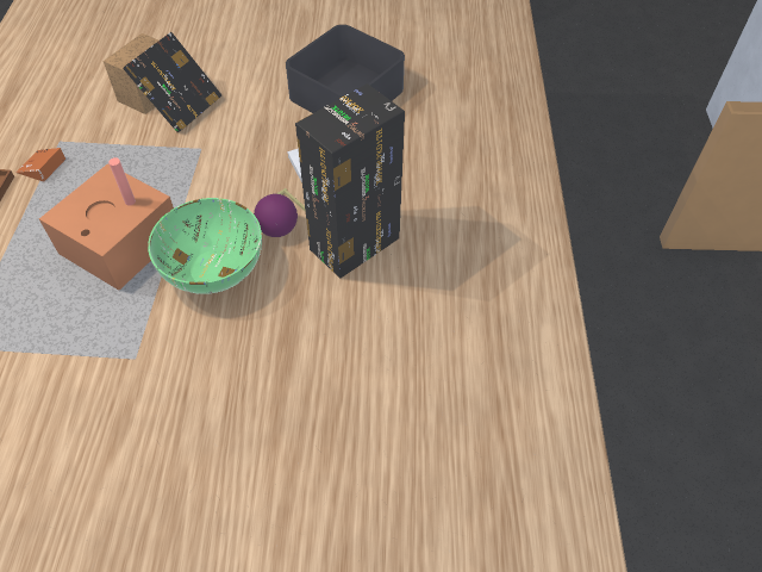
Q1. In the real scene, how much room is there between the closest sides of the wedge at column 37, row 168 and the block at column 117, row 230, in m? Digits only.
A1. 0.115

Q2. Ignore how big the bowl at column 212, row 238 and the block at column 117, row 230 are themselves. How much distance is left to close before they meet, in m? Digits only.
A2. 0.010

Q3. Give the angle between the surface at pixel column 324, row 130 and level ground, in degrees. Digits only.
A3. 0

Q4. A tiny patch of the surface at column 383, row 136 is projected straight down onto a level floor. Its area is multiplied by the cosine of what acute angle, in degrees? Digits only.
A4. 90

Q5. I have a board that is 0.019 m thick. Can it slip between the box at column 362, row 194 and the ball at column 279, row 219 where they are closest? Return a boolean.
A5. true

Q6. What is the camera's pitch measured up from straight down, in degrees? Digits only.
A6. 37

